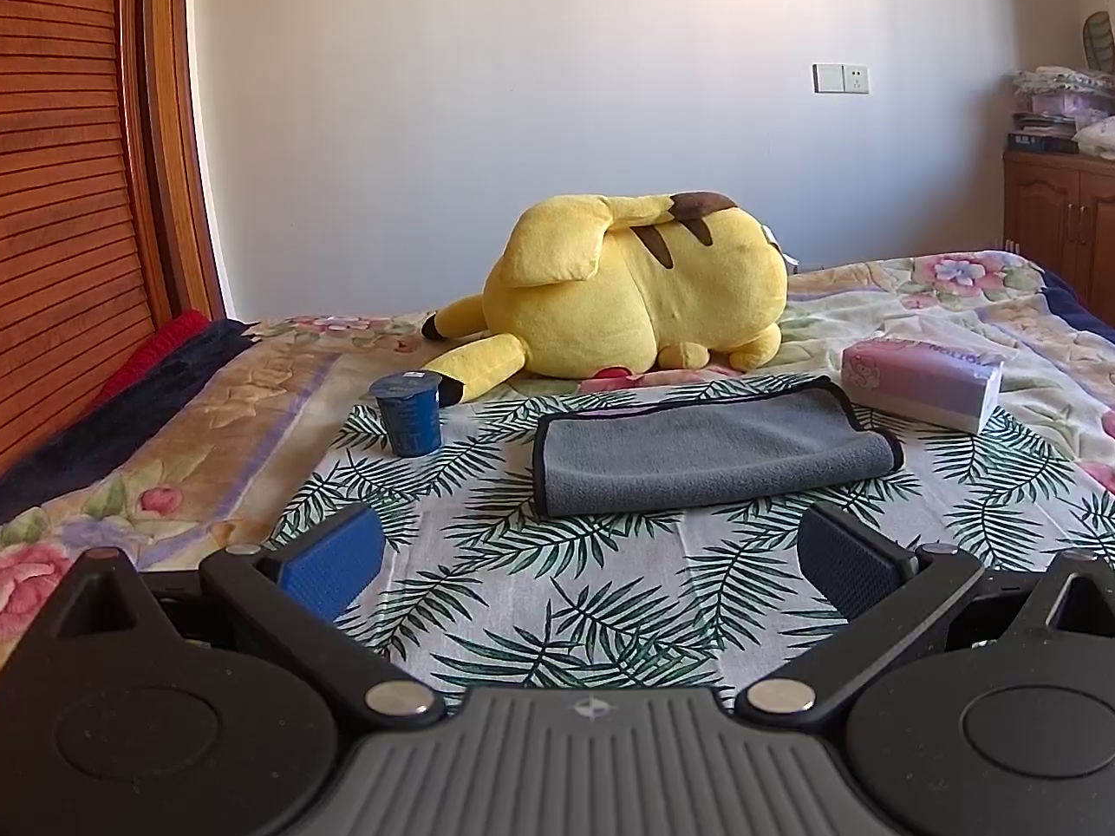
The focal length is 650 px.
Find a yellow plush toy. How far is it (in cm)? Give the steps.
Position in the image: (596, 284)
Endpoints: (593, 196), (612, 367)
Size in the image = √((612 − 593)² + (367 − 196)²) = 172 px
Actual size ≈ 21.5 cm
Depth = focal length × actual size ÷ size in the image = 650 × 21.5 ÷ 172 = 81.2 cm
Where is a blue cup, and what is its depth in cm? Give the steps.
Position in the image: (407, 398)
Endpoints: (406, 372), (406, 457)
Size in the image = 457 − 372 = 85 px
Actual size ≈ 8.0 cm
Depth = focal length × actual size ÷ size in the image = 650 × 8.0 ÷ 85 = 61.2 cm
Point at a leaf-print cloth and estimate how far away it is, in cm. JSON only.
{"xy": [485, 593], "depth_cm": 38.1}
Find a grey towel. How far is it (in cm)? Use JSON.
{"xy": [697, 453], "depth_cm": 53.8}
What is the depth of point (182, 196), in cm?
156.4
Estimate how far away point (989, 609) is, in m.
0.079
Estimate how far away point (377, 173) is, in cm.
171.8
